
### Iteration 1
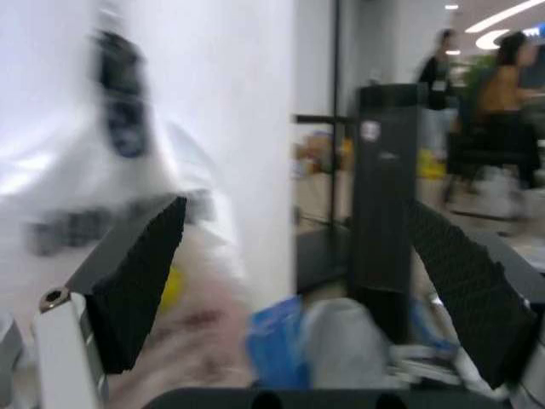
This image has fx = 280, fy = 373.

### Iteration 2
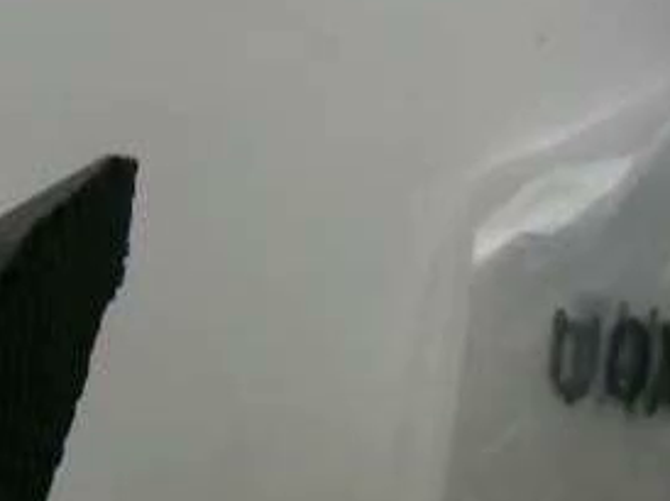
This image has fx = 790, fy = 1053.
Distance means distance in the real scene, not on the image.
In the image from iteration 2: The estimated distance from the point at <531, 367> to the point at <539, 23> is 12.1 cm.
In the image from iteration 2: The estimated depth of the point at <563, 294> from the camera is 35.7 cm.
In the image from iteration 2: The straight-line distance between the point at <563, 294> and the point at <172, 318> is 17.7 cm.
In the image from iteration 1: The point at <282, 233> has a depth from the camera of 78.0 cm.
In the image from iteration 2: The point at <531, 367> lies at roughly 35.6 cm from the camera.
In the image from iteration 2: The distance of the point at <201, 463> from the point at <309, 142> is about 12.2 cm.
